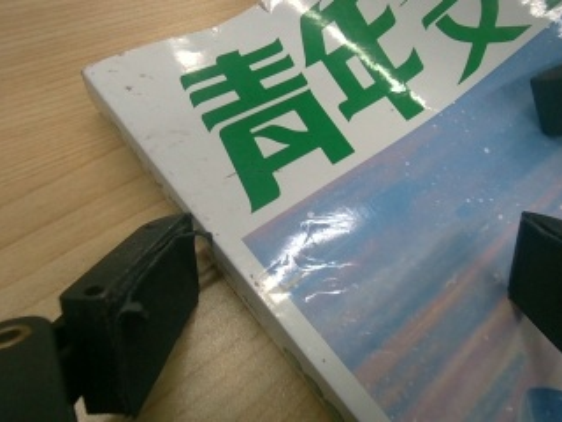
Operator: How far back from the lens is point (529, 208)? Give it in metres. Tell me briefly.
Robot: About 0.097 metres from the camera.
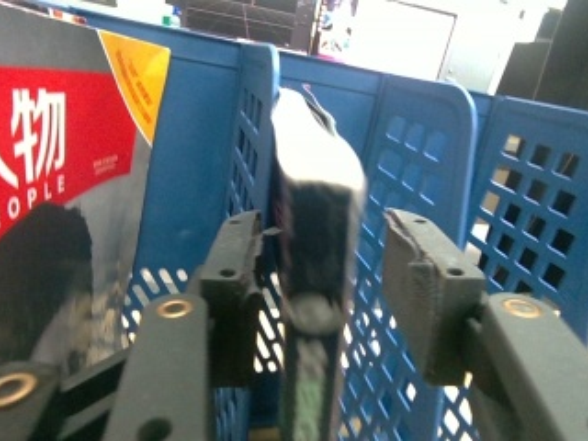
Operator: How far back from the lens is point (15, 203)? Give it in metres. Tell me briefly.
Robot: About 0.116 metres from the camera.
